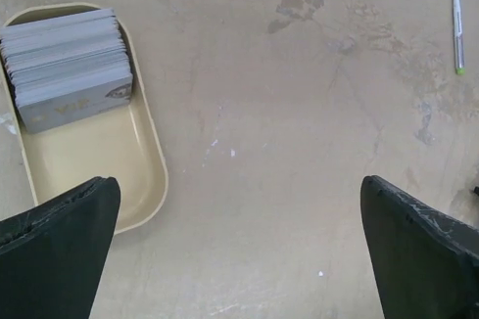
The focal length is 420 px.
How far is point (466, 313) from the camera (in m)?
0.075
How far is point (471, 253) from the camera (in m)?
0.080
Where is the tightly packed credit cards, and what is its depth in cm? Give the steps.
Position in the image: (69, 67)
Edges: (11, 83), (126, 48)
Apparent span = sqrt((126 - 11)^2 + (83 - 48)^2) = 120 px
Physical span: about 8.6 cm
Distance from the camera = focal length * physical span / apparent span = 420 * 8.6 / 120 = 30.1 cm
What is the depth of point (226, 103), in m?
0.433
